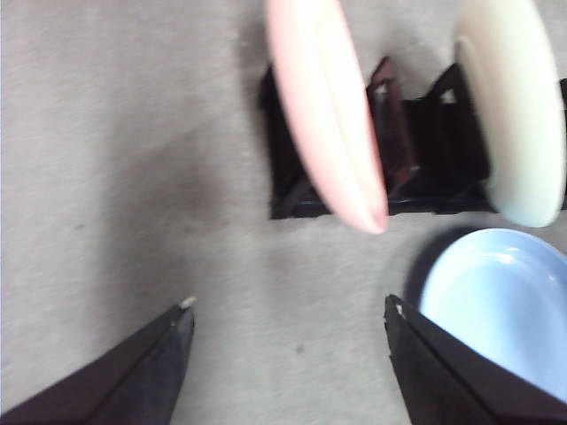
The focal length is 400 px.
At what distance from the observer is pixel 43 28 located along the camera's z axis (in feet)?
1.085

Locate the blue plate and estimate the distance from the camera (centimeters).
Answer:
(505,302), 36.2 centimeters

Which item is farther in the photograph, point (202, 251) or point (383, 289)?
point (383, 289)

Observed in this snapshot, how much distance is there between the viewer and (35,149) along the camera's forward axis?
0.969 feet

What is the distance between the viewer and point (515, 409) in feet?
0.223

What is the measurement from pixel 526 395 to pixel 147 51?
369mm

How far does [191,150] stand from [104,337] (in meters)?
0.154

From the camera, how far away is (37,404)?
0.072 m

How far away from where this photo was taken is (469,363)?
0.082 metres

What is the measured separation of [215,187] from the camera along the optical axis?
0.326m

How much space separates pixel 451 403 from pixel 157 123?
0.308 metres

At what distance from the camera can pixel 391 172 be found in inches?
13.05

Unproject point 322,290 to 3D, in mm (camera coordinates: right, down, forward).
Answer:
(26, 63, 322)

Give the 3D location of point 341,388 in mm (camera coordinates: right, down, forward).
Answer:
(38, 130, 300)

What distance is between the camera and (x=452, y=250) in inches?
13.46

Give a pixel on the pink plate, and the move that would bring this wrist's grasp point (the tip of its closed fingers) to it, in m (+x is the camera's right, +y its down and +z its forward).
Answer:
(328,116), offset (0.018, -0.079, 0.082)

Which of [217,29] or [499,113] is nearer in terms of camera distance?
[499,113]

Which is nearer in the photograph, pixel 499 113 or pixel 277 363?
pixel 499 113

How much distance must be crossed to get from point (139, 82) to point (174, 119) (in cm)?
4.3
